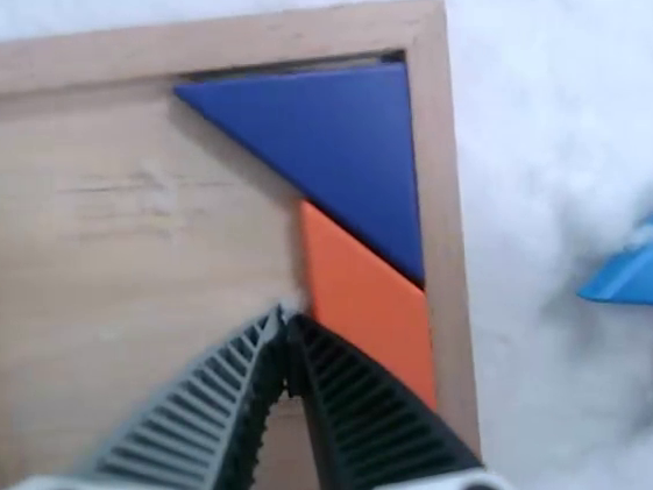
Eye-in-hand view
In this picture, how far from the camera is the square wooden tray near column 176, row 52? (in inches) 4.1 inches
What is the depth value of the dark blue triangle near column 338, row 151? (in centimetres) 10.9 centimetres
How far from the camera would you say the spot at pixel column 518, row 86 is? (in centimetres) 11.9 centimetres
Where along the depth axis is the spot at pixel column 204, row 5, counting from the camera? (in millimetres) 108 millimetres
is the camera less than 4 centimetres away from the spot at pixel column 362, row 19 no
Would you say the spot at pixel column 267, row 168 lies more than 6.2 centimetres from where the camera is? yes
